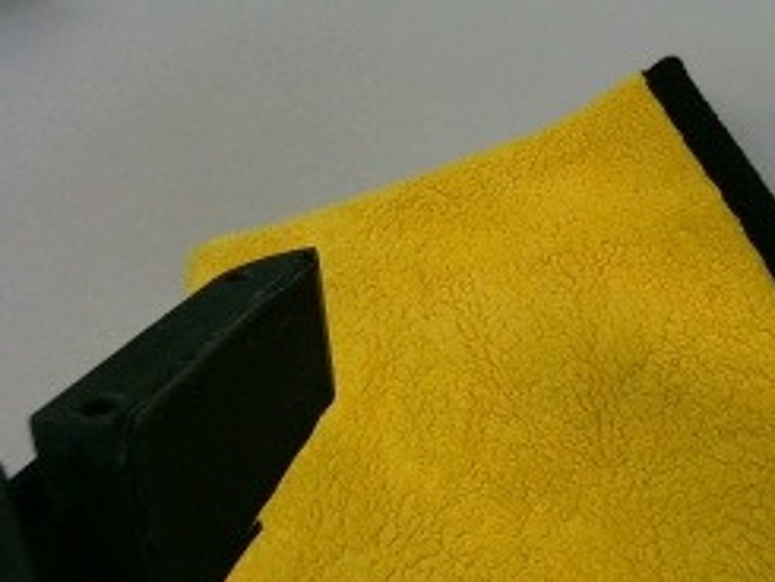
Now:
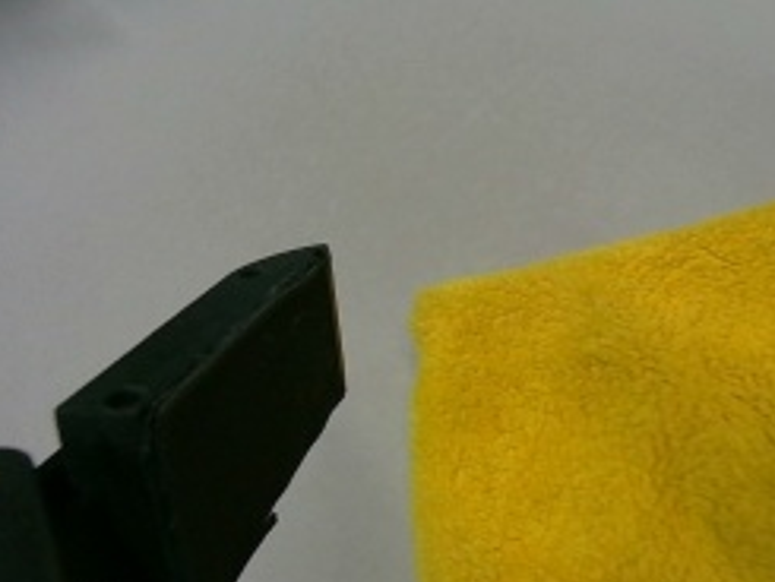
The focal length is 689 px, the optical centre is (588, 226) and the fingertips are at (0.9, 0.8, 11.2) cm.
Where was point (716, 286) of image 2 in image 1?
[441, 218]
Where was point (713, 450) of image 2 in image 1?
[411, 343]
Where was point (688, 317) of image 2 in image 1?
[414, 245]
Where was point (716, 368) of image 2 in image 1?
[430, 281]
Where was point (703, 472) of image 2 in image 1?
[401, 360]
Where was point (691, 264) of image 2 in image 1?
[420, 202]
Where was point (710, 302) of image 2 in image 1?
[434, 231]
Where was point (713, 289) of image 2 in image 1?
[438, 221]
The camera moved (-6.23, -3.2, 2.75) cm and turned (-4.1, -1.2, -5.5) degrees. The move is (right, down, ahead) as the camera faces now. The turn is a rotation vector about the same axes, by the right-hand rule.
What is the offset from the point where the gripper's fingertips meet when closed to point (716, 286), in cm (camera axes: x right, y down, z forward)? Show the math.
In image 1: (441, 218)
Lens distortion: small
With the camera's turn undone = (441, 218) rotated by (4.1, 1.2, 5.5) degrees = (459, 155)
Parallax in x = 459 - 716 = -257 px
Pixels from centre = 459 - 588 = -129 px
Depth = (focal length × move right - pixels from centre × move ahead) / parallax = (689 × (-6.23) - (-129) × 2.75) / (-257) = (-4292.47 - (-354.75)) / (-257) = -3937.72 / (-257) = 15.3 cm
Right of the camera = (x - centre x) × depth / focal length = (716 - 588) × 15.3 / 689 = 2.8 cm
Down from the camera = (y - centre y) × depth / focal length = (286 - 226) × 15.3 / 689 = 1.3 cm
From the fingertips = (right, down, depth) - fingertips = (2.8, 1.3, 15.3) - (0.9, 0.8, 11.2) = (1.9, 0.5, 4.1) cm
Between the fingers? no
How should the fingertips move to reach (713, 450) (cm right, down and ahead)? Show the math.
In image 1: (411, 343)
Lens distortion: small
With the camera's turn undone = (411, 343) rotated by (4.1, 1.2, 5.5) degrees = (420, 276)
Parallax in x = 420 - 713 = -293 px
Pixels from centre = 420 - 588 = -168 px
Depth = (focal length × move right - pixels from centre × move ahead) / parallax = (689 × (-6.23) - (-168) × 2.75) / (-293) = (-4292.47 - (-462)) / (-293) = -3830.47 / (-293) = 13.1 cm
Right of the camera = (x - centre x) × depth / focal length = (713 - 588) × 13.1 / 689 = 2.4 cm
Down from the camera = (y - centre y) × depth / focal length = (450 - 226) × 13.1 / 689 = 4.3 cm
From the fingertips = (right, down, depth) - fingertips = (2.4, 4.3, 13.1) - (0.9, 0.8, 11.2) = (1.5, 3.5, 1.9) cm
Between the fingers? no
